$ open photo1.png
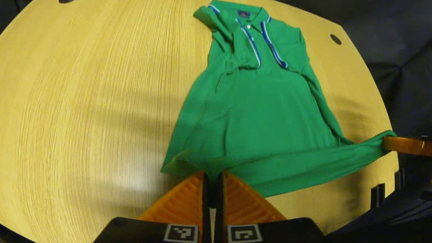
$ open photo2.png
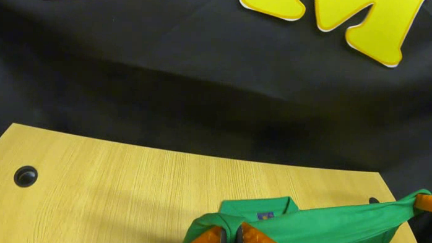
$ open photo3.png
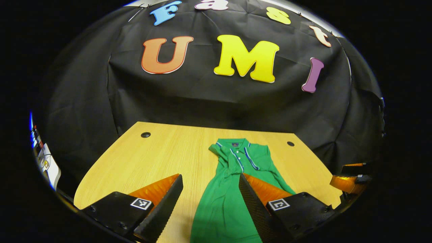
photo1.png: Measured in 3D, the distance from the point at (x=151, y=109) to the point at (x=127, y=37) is 163 mm.
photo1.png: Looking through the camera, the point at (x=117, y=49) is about 241 mm away.
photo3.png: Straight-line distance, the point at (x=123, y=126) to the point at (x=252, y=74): 913 mm.
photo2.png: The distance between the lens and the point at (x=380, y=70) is 301 mm.
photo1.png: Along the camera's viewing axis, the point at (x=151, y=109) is 230 mm out.
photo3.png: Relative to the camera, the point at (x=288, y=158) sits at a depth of 385 mm.
